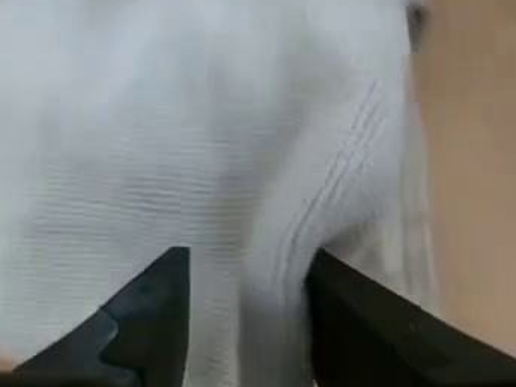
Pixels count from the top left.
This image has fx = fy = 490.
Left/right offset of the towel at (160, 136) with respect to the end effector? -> 2.3 cm to the left
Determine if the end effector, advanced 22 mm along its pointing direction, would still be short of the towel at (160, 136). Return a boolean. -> True
